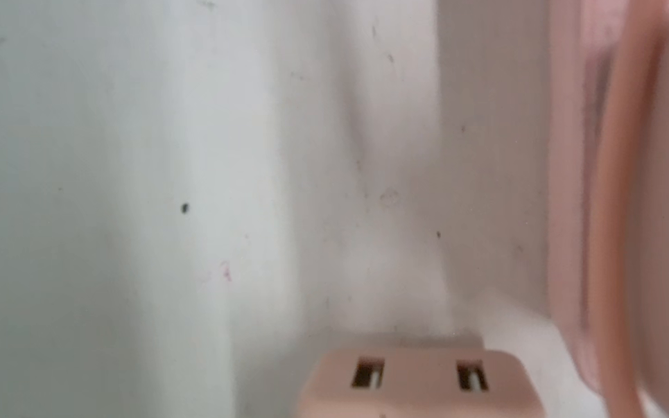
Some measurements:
How far back from the lens is pixel x=411, y=208 in inches?
=> 3.7 inches
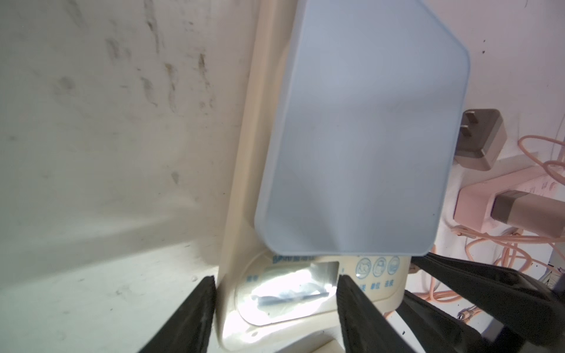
How far back from the lens is pixel x=44, y=172 in inches?
=> 3.1 inches
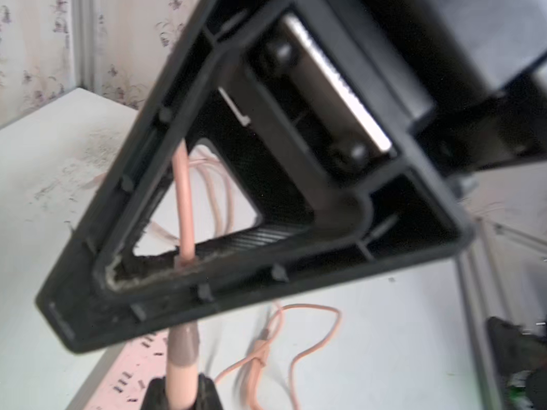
How far back from the lens is pixel x=198, y=89 in inches?
=> 2.6 inches
